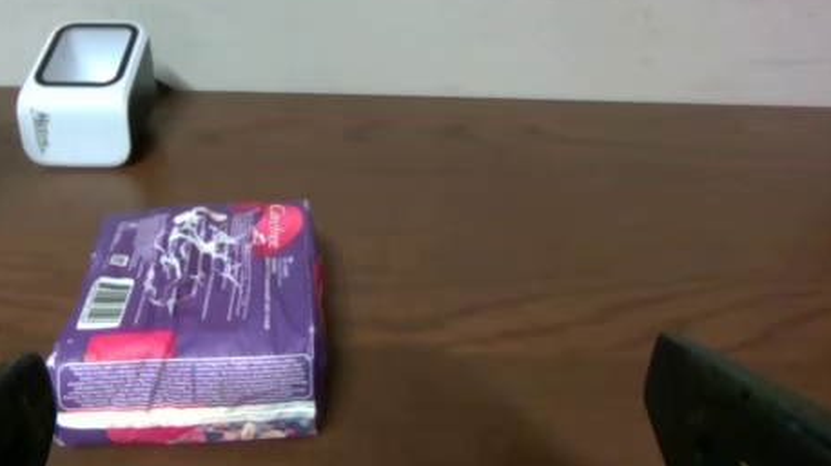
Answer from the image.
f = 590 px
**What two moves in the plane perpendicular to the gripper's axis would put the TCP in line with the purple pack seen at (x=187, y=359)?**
left: 6.3 centimetres; down: 9.6 centimetres

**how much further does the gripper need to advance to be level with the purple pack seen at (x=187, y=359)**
11.8 centimetres

